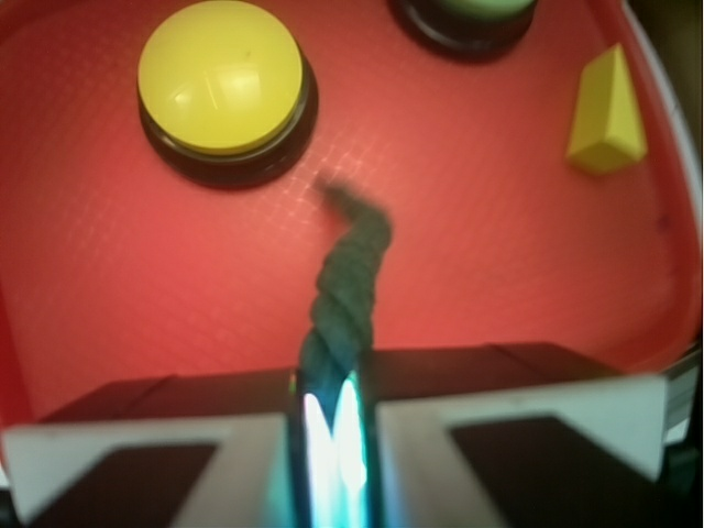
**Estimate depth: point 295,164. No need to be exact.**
approx. 18 centimetres

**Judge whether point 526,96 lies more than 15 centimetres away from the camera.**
yes

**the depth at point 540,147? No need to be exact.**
approx. 20 centimetres

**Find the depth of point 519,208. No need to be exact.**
approx. 20 centimetres

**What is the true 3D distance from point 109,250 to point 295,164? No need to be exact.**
approx. 10 centimetres

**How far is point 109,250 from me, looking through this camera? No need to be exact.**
approx. 17 centimetres

